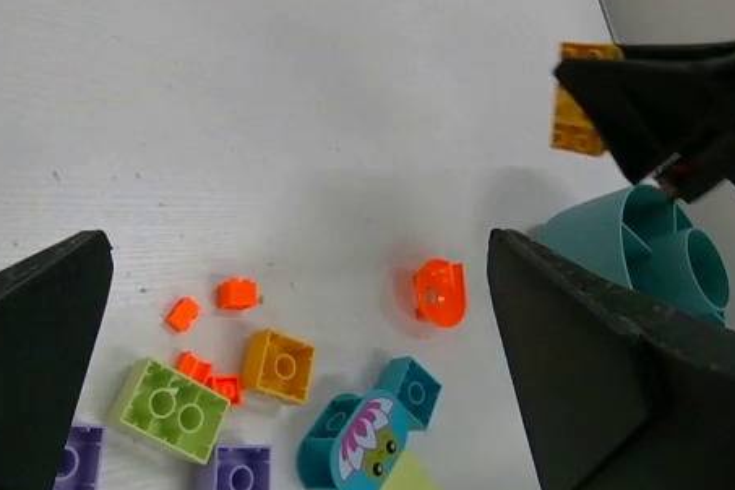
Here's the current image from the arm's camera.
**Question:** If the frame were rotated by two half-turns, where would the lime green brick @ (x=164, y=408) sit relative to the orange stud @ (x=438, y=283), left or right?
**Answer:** left

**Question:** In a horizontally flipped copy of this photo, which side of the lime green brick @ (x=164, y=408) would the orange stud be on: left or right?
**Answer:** left

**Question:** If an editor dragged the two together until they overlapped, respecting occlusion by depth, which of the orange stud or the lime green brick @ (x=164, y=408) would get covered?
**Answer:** the orange stud

